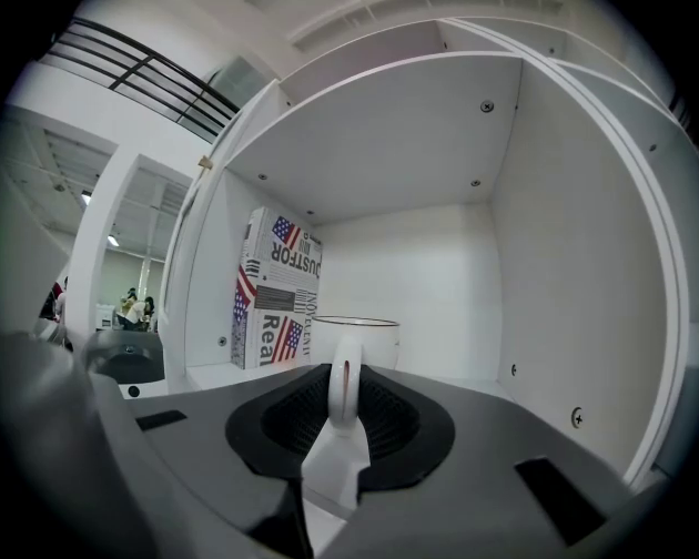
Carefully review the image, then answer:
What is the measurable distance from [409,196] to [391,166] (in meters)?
0.079

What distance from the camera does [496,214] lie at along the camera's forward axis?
0.720ft

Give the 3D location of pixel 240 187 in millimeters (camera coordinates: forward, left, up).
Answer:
(237, 187, 157)

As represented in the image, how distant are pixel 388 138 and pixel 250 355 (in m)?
0.354

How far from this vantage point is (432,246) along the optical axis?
284 millimetres

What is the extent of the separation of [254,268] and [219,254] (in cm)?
6.0

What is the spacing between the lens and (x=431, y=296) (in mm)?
271

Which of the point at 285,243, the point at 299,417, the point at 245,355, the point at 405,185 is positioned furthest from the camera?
the point at 285,243

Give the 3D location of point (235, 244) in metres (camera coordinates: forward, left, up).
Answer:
(0.239, 0.184, 0.057)

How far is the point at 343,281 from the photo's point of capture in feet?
1.163

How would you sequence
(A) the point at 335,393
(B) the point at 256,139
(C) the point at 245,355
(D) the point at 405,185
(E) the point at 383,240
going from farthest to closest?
(E) the point at 383,240
(D) the point at 405,185
(C) the point at 245,355
(B) the point at 256,139
(A) the point at 335,393

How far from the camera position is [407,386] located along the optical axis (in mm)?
73

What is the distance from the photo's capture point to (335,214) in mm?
359

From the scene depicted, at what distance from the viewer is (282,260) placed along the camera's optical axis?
28.6 centimetres

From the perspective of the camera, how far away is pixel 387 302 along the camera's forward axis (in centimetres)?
30.4

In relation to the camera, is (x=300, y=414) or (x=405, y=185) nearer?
(x=300, y=414)

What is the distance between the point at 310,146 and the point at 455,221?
0.886 ft

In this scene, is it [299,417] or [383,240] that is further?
[383,240]

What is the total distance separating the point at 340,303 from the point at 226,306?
210 mm

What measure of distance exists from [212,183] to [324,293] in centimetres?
29.5

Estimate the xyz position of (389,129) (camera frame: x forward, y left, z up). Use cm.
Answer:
(15.6, -4.8, 17.7)

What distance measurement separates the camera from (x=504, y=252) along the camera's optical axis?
20.7 centimetres
